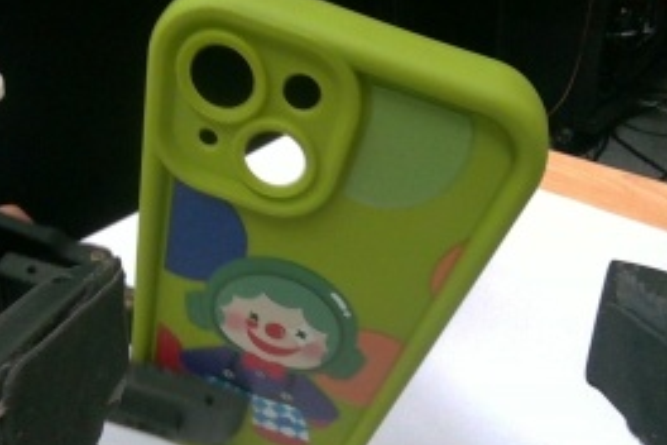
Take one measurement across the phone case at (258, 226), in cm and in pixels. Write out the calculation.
Real size ≈ 7.3 cm
Endpoints: (142, 186), (462, 298)
Size in the image = sqrt((462 - 142)^2 + (298 - 186)^2) = 339 px
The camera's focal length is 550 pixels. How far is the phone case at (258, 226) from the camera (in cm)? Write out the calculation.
Distance from the camera = focal length * real size / size in the image = 550 * 7.3 / 339 = 11.8 cm
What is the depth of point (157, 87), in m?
0.102
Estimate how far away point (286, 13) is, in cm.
8.9
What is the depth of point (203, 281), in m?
0.136
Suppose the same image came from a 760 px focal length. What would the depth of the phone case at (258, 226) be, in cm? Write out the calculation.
Distance from the camera = focal length * real size / size in the image = 760 * 7.3 / 339 = 16.4 cm
